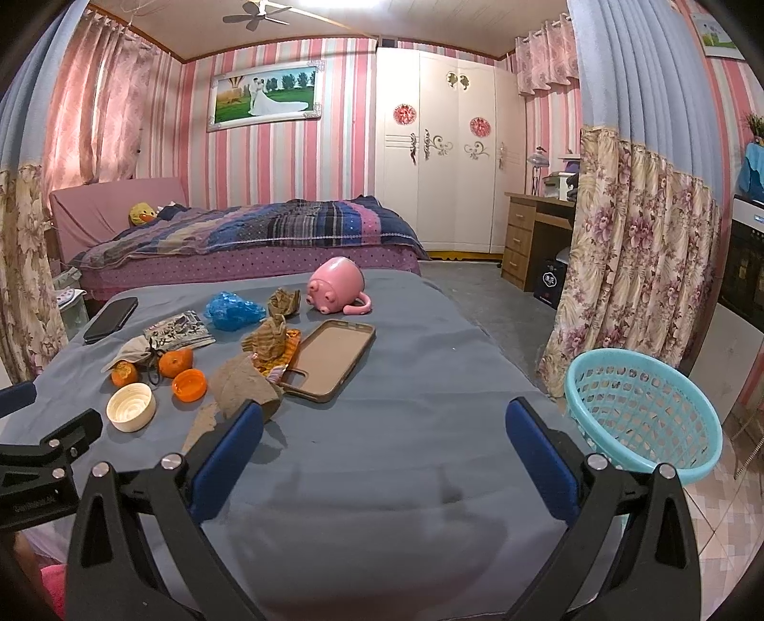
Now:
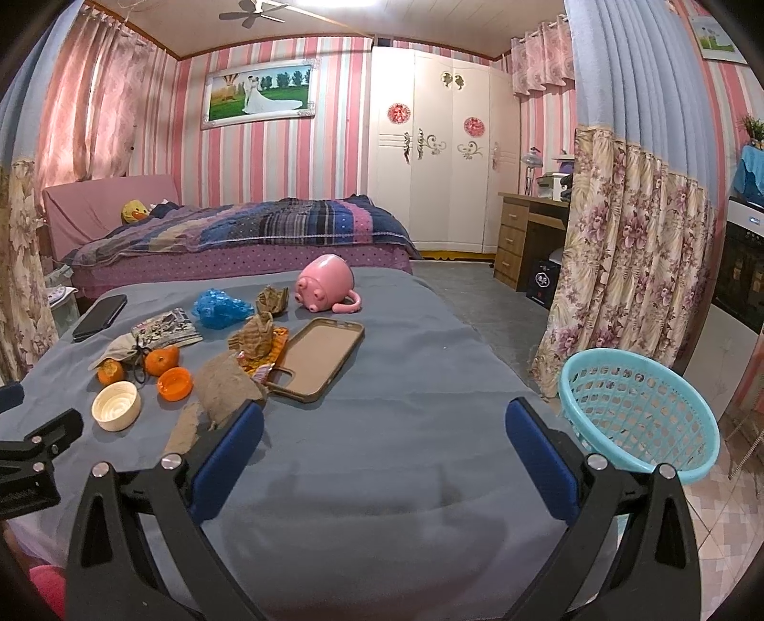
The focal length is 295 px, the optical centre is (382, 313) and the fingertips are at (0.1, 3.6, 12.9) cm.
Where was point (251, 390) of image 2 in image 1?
[267, 391]
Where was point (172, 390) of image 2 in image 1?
[186, 391]
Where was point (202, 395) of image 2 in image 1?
[218, 396]
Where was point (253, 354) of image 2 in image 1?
[266, 356]
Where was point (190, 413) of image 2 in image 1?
[208, 414]
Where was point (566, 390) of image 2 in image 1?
[572, 390]
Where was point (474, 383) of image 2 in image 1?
[483, 383]
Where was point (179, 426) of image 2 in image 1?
[197, 427]
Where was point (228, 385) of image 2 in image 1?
[245, 387]
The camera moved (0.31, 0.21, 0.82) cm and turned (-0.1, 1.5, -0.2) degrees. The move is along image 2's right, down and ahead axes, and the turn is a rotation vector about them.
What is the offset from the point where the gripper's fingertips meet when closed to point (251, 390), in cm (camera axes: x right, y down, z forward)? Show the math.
In image 1: (267, 391)
Lens distortion: small
Without the rotation = (267, 391) rotated by (0.1, -1.5, 0.2) degrees = (258, 391)
Disparity in x = 258 - 251 = 7 px, too small to triangulate
Estimated depth ≈ 21.2 cm
Right of the camera ≈ -10.4 cm
Down from the camera ≈ 6.1 cm
Offset = (right, down, depth) - fingertips = (-10.4, 6.1, 21.2) - (0.1, 3.6, 12.9) = (-10.5, 2.5, 8.3) cm
Between the fingers? no
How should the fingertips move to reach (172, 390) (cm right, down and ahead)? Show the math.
In image 1: (186, 391)
Lens distortion: too large to triangulate
Estimated depth ≈ 23.7 cm
Right of the camera ≈ -21.5 cm
Down from the camera ≈ 7.8 cm
Offset = (right, down, depth) - fingertips = (-21.5, 7.8, 23.7) - (0.1, 3.6, 12.9) = (-21.6, 4.2, 10.8) cm
Between the fingers? no
